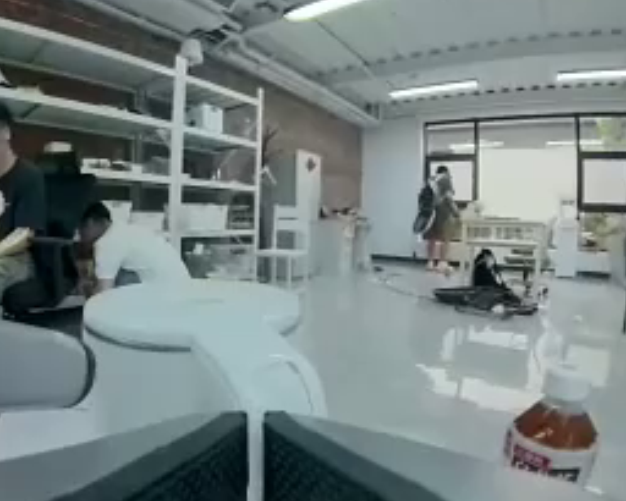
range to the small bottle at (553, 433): 219 millimeters
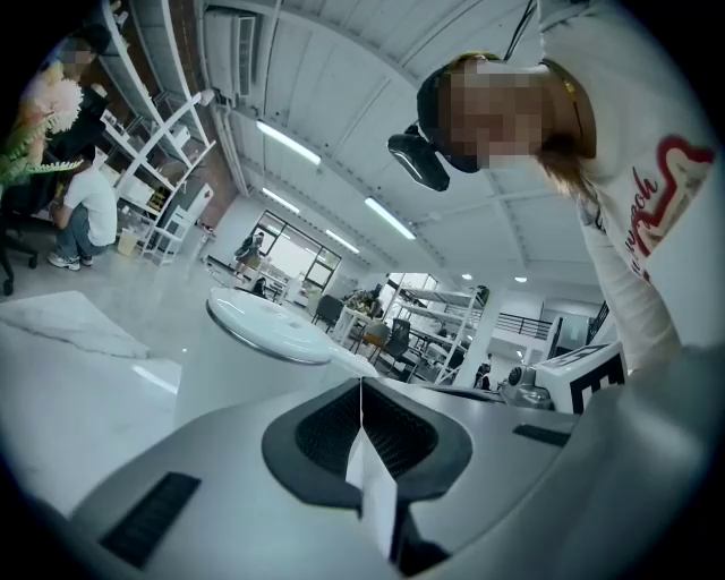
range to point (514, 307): 6201 millimeters
